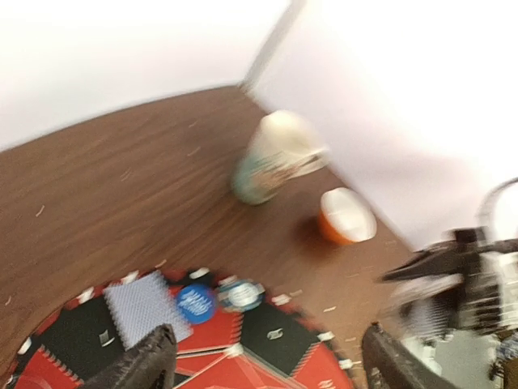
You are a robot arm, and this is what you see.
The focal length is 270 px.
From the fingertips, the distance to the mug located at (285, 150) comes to 31cm.
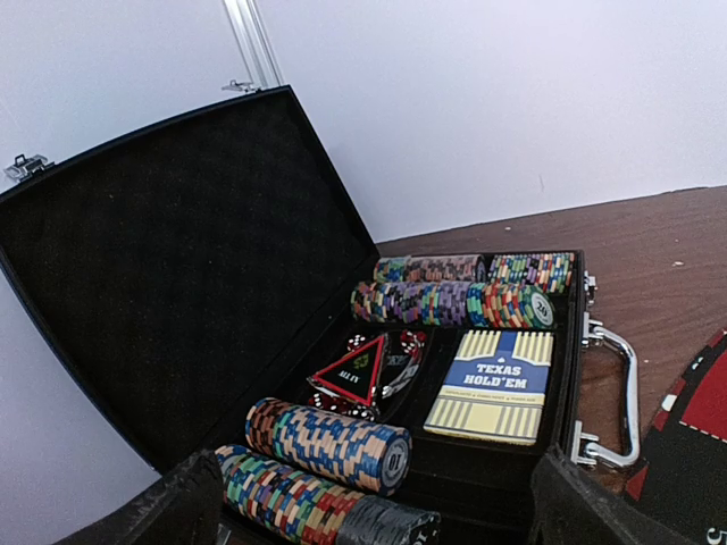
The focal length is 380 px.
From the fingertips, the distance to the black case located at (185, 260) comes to 20cm.
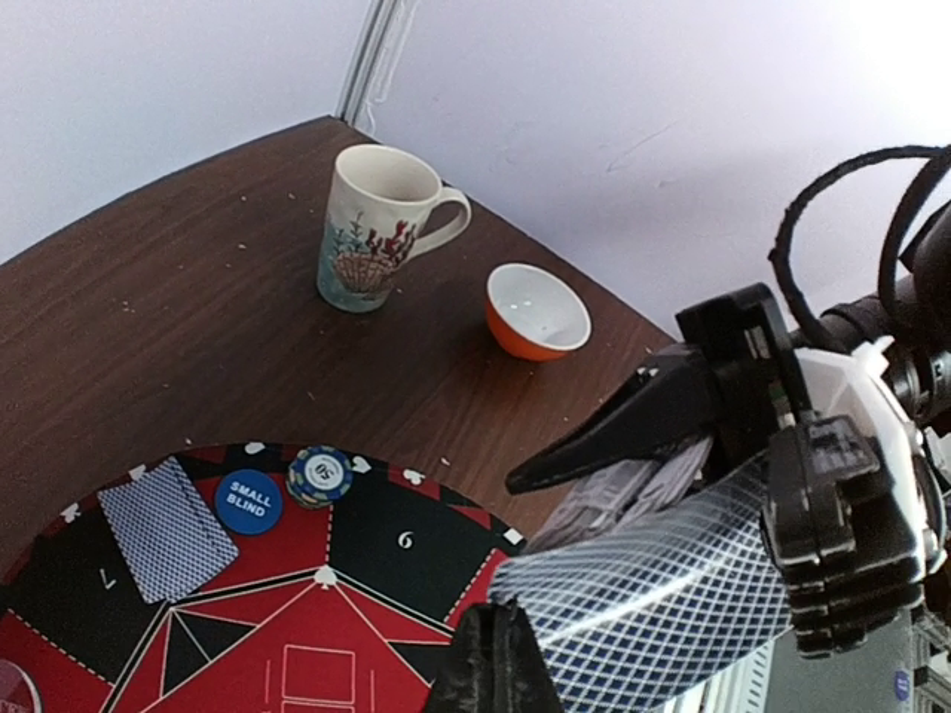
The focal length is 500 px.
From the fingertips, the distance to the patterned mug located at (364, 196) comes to 34cm.
